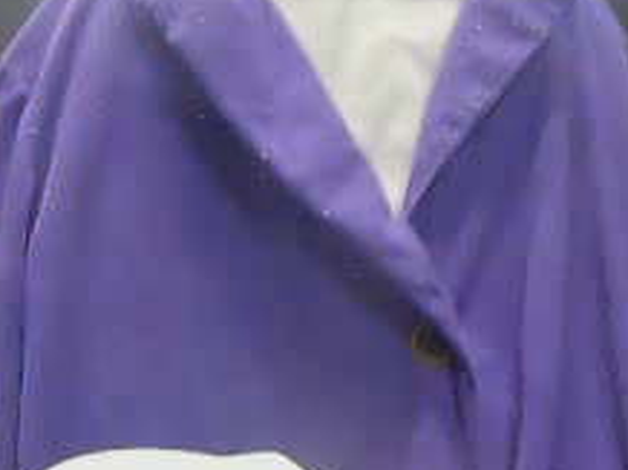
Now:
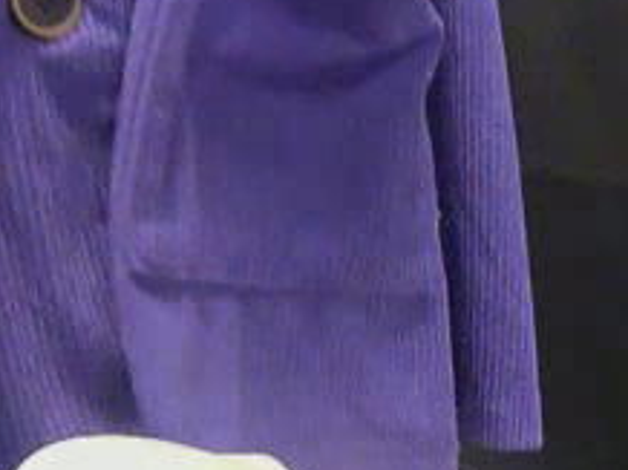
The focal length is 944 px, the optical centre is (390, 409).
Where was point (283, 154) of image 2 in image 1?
out of view
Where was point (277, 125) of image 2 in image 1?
out of view
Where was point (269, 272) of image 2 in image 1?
out of view
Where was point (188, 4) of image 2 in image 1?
out of view
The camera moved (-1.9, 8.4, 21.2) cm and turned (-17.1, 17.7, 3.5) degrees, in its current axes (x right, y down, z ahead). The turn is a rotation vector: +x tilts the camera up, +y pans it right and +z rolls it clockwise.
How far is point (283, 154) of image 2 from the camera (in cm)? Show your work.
Same point in image 1: out of view, so can't triangulate
Depth by eye ≈ 26.8 cm
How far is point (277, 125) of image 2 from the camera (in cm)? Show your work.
Same point in image 1: out of view, so can't triangulate
Depth by eye ≈ 26.3 cm
